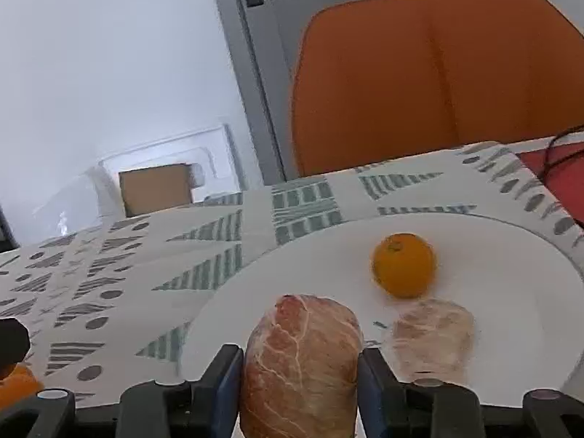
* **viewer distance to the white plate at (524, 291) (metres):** 0.27
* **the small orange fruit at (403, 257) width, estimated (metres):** 0.04
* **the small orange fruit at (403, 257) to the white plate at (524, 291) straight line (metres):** 0.07
